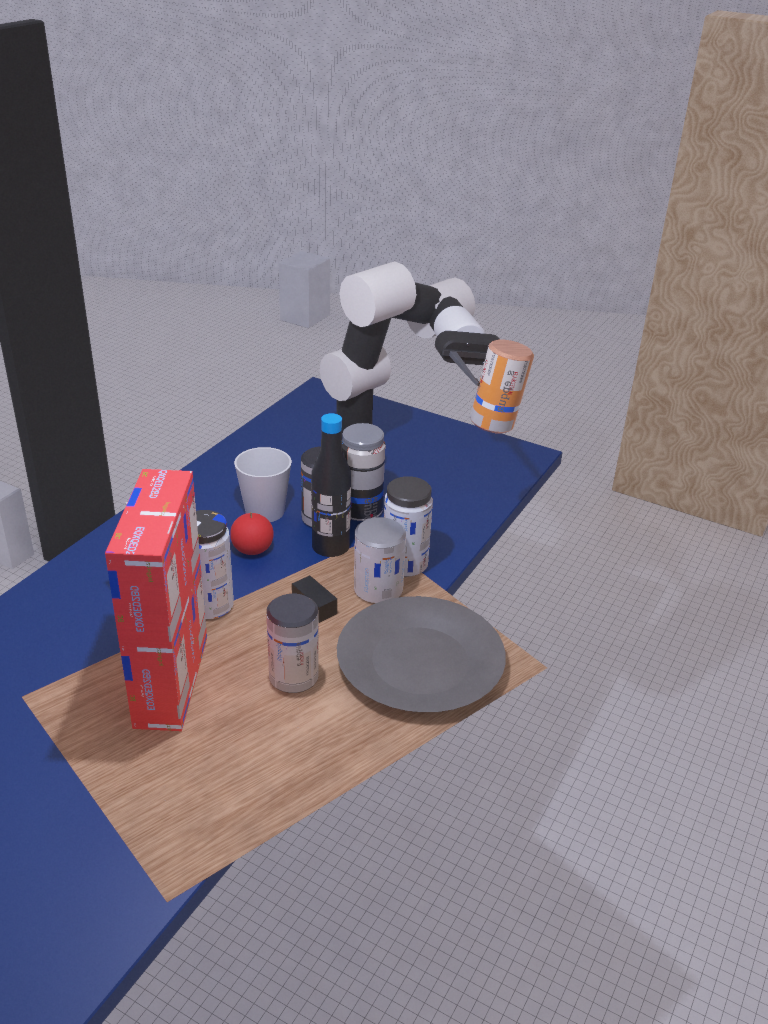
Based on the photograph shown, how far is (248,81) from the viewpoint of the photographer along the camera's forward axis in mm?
4084

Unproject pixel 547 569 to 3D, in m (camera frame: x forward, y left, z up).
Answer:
(2.923, -0.479, -0.168)

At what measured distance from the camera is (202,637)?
1.362 metres

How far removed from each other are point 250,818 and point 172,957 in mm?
924

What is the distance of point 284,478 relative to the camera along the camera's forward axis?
159.3cm

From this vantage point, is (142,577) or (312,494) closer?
(142,577)

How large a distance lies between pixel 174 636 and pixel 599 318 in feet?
11.861

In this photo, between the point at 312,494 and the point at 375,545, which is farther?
the point at 312,494

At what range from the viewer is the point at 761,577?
9.602 feet

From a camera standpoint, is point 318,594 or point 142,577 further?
point 318,594

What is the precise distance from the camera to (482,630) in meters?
1.407

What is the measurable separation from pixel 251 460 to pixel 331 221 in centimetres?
299.0

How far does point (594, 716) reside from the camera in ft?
8.020

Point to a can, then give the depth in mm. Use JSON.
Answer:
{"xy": [292, 642], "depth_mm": 1261}

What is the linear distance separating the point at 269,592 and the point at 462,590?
140.3 centimetres

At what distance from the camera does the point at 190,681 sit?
1.294 m

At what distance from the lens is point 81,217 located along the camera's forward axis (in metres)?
4.480

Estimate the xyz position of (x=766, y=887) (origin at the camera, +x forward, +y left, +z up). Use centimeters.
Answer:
(206.3, -79.1, -77.7)
